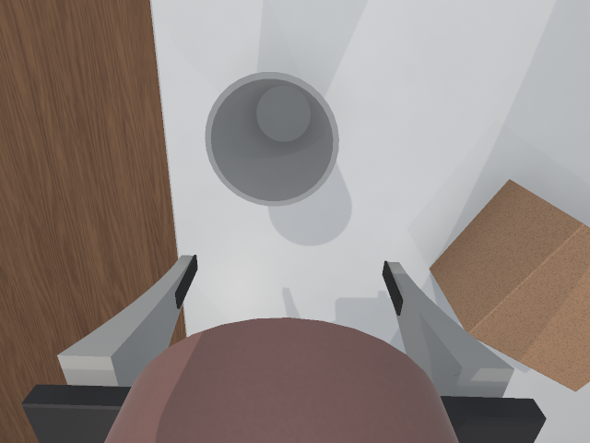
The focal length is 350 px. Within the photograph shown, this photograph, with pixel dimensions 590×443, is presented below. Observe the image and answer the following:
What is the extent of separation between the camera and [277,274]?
1.101 ft

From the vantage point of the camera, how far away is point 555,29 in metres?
0.24

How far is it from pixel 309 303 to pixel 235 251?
0.296 ft

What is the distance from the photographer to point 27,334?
47.40 inches

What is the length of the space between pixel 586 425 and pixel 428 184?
0.37 meters

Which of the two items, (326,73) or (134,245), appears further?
(134,245)

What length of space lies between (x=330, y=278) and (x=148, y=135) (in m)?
0.75

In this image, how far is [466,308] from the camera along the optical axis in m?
0.26

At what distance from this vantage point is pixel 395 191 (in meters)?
0.30

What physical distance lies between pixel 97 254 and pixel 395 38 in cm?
107.3

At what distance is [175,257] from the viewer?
3.465 ft

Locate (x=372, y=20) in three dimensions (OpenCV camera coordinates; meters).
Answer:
(0.054, -0.139, 0.244)

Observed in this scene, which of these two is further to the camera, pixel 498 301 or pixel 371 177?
pixel 371 177

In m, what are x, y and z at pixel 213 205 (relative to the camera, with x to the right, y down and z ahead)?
(-0.071, -0.014, 0.307)

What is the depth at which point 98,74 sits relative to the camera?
0.84 metres

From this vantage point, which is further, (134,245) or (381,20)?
(134,245)

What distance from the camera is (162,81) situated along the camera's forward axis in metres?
0.27
